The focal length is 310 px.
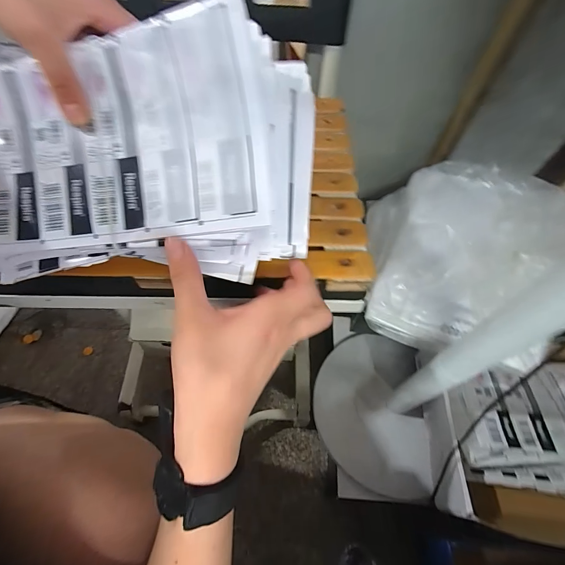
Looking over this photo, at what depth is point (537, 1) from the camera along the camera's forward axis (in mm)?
391

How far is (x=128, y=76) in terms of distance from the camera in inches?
8.96

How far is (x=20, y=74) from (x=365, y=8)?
42.8 cm

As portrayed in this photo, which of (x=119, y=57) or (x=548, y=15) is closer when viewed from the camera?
(x=119, y=57)

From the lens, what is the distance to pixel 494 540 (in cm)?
47.6

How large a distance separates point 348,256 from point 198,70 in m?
0.185

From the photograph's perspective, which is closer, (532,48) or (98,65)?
(98,65)

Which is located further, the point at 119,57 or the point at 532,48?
the point at 532,48

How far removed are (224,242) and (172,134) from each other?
88 mm

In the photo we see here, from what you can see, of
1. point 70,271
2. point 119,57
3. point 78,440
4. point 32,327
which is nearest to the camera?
point 119,57

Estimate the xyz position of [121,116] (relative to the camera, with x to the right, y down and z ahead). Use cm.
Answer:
(-12.2, -12.6, 23.6)

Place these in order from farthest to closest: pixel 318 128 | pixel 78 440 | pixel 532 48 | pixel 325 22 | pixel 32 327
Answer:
pixel 32 327
pixel 532 48
pixel 325 22
pixel 318 128
pixel 78 440

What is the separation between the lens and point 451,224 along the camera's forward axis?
0.434 meters

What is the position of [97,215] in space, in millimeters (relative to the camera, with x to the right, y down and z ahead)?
(-144, -53, 241)

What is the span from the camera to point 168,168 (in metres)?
0.233

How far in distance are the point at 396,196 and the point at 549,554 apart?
22.36 inches

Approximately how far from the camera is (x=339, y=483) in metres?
0.532

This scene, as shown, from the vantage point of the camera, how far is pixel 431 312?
1.468ft

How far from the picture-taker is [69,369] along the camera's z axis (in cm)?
73.6

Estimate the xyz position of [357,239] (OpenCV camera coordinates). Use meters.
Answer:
(0.072, -0.041, 0.304)

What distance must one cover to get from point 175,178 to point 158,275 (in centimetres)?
9.1

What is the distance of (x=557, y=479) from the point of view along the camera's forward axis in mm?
452

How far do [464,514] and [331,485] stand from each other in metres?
0.302
